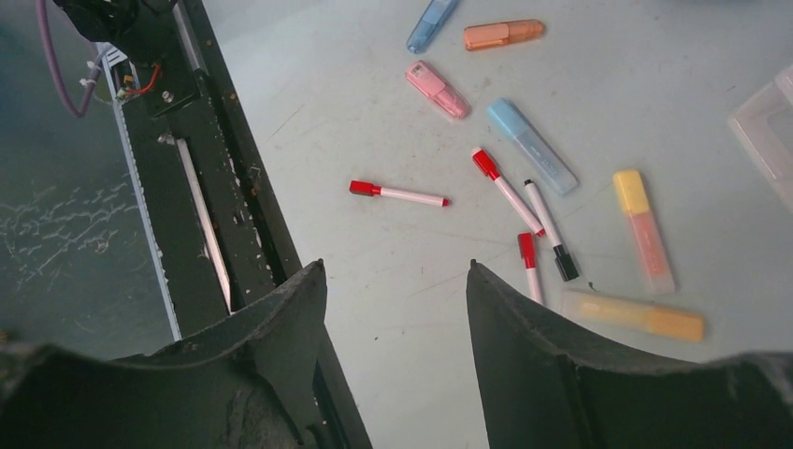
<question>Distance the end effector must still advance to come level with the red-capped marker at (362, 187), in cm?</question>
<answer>21.7cm</answer>
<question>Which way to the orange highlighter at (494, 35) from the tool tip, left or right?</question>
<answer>Right</answer>
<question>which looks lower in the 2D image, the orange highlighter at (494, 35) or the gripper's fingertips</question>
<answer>The gripper's fingertips</answer>
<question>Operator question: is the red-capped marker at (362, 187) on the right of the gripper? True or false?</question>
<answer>False</answer>
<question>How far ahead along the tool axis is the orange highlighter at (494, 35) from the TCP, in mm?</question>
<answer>355mm</answer>
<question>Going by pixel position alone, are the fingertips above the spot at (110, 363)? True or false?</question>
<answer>True</answer>
